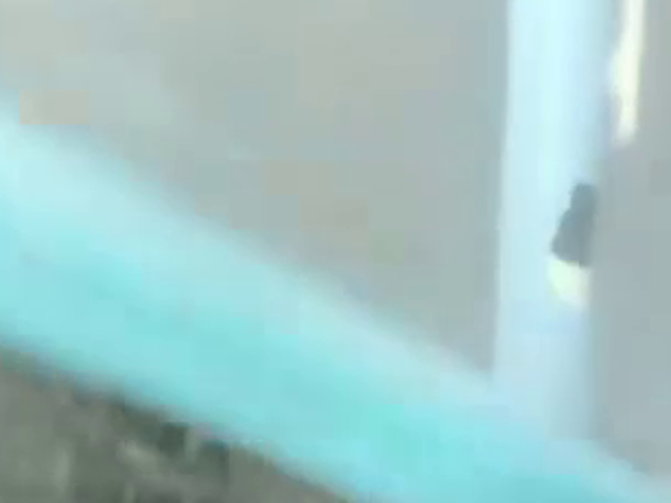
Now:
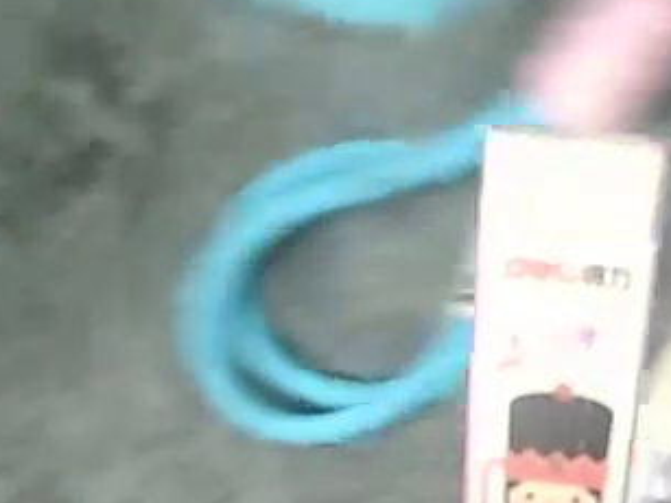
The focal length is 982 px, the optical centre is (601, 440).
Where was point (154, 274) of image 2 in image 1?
out of view
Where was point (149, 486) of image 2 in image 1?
out of view
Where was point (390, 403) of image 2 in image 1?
out of view
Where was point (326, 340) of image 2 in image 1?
out of view
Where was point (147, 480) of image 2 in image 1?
out of view
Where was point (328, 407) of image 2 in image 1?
out of view
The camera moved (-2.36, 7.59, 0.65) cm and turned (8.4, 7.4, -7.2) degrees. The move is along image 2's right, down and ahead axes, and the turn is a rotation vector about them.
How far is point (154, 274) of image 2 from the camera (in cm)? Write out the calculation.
In image 1: out of view, so can't triangulate
Estimated depth ≈ 18.1 cm
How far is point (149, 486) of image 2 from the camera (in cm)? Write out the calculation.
In image 1: out of view, so can't triangulate
Estimated depth ≈ 18.9 cm
